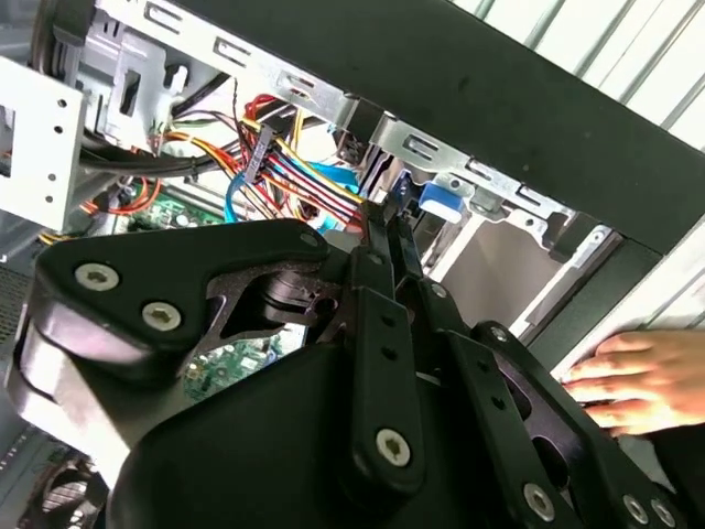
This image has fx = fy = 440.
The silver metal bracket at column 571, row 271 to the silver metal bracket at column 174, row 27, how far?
Approximately 17.0 cm.

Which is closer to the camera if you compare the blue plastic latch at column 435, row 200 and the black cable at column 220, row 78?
The blue plastic latch, I think.

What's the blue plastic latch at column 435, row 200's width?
1.1 cm wide.

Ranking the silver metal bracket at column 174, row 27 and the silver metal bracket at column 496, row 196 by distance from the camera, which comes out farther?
The silver metal bracket at column 496, row 196 is further away.

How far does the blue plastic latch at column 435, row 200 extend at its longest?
Probably 1.6 cm.

